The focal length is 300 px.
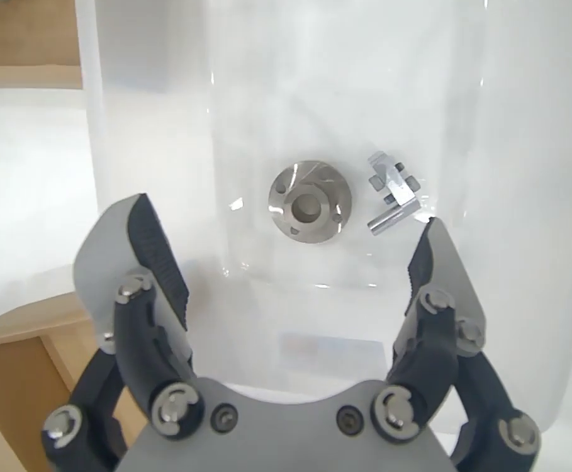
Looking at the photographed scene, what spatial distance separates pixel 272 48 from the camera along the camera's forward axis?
180mm

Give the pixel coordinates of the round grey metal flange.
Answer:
(309, 199)

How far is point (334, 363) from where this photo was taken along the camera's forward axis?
243mm

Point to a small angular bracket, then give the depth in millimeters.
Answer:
[392, 193], 193 millimeters

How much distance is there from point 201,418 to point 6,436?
342mm

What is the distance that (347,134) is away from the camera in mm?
190

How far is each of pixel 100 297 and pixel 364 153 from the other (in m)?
0.17

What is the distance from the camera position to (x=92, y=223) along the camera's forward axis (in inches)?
9.49

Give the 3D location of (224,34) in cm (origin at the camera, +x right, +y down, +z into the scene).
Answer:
(-4.0, -13.0, 18.1)

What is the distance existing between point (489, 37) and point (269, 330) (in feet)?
0.79

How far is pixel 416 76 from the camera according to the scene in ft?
0.57

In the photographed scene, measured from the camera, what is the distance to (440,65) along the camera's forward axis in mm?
170

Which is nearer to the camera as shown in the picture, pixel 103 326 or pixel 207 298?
pixel 103 326

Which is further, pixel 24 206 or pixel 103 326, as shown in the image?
pixel 24 206

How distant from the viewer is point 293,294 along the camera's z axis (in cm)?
22.9

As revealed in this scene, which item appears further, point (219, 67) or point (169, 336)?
point (219, 67)

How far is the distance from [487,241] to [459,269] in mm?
123

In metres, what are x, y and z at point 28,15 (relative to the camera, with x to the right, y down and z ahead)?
(-0.196, -0.166, 0.193)

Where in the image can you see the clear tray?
(345, 33)

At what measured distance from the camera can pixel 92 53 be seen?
12.6 centimetres
